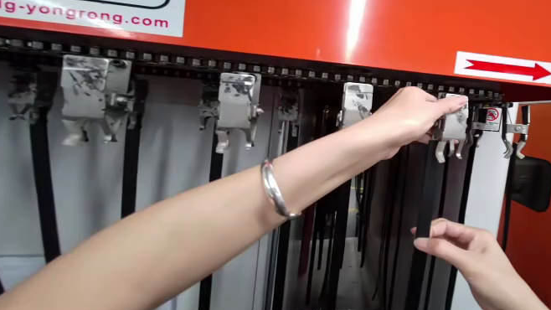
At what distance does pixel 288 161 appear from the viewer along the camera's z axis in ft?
0.643

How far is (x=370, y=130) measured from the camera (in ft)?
0.619

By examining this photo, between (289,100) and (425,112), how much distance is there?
0.253 m

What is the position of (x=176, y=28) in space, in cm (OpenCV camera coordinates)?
(-7.9, -14.0, 25.6)

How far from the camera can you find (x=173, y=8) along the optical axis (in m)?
0.252

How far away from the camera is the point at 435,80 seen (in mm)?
248

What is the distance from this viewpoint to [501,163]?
18.31 inches

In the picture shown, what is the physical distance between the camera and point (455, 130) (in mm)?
223

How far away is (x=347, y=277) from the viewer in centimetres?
192.6

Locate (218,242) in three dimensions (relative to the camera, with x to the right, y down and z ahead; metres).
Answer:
(-0.030, 0.069, 0.202)

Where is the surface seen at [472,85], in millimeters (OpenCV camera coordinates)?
(209, -100, 239)

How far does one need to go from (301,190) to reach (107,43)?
23.9 centimetres

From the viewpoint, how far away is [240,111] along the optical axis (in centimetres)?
25.4

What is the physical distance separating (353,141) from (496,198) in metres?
0.551

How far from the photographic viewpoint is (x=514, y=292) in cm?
20.1
